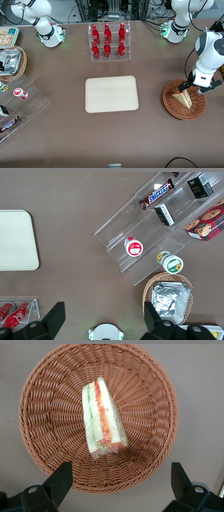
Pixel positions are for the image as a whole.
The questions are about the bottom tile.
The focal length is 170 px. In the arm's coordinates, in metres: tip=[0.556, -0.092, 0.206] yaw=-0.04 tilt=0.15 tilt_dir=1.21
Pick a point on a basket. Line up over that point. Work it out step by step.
Basket: pixel (47, 383)
Spot straight below the gripper: (124, 441)
Gap right in the image ≈ -0.148 m
Gap up in the image ≈ 0.103 m
Image right, in the arm's axes = (cos(yaw), sin(yaw)) = (cos(-0.04), sin(-0.04)) = (0.999, -0.040)
Image up, in the arm's axes = (-sin(yaw), cos(yaw)) = (0.040, 0.999)
Move = gap right * image right + gap up * image up = -0.148 * (0.999, -0.040) + 0.103 * (0.040, 0.999) = (-0.144, 0.109) m
Goal = tip + move = (0.556, -0.092) + (-0.144, 0.109) = (0.412, 0.017) m
Distance to move = sqrt((-0.144)^2 + 0.109^2) = 0.181 m
Lined up before the move (within 0.02 m)? 0.181 >= 0.02, so no
